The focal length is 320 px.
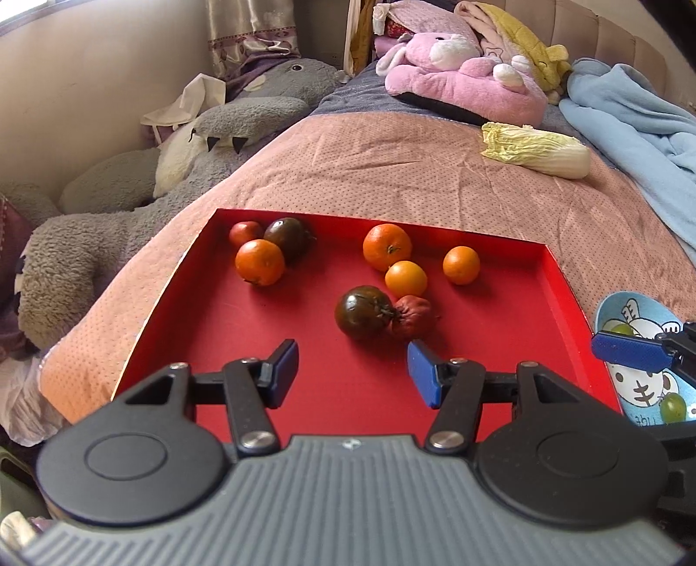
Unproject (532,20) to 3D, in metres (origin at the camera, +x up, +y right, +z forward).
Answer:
(1.410, 1.022, 1.217)

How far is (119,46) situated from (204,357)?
1.238 m

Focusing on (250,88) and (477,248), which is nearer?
(477,248)

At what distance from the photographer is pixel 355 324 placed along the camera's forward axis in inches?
8.27

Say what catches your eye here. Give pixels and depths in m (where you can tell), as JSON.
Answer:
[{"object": "red tray", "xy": [244, 340], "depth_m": 0.221}, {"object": "dark tomato", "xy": [363, 311], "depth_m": 0.210}, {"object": "blue plate", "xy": [639, 391]}, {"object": "wrinkled red fruit", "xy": [412, 317], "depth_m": 0.217}]

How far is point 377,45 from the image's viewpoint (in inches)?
41.75

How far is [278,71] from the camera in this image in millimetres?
1118

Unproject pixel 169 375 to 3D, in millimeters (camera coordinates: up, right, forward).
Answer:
(-34, -58, 86)

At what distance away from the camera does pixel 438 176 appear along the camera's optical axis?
41.9 cm

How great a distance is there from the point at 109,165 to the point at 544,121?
131.0 centimetres

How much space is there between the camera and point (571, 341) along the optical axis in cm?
23.2

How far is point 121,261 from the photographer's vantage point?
0.570 metres

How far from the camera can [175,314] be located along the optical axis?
8.48 inches

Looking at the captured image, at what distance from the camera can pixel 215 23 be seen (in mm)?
1044

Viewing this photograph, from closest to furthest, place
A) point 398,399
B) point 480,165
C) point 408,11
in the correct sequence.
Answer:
point 398,399
point 480,165
point 408,11

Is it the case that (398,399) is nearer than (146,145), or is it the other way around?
(398,399)

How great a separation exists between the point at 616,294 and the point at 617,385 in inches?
4.07

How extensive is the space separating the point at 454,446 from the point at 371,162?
407 millimetres
